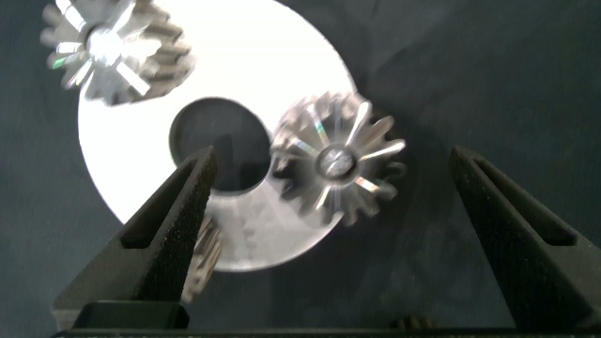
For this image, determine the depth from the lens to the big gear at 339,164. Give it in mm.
108 mm
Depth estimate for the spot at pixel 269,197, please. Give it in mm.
155 mm
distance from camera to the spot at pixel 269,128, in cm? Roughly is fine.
14 cm
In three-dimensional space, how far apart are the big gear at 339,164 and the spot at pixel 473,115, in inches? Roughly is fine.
3 in
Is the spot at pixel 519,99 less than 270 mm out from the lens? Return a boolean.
True
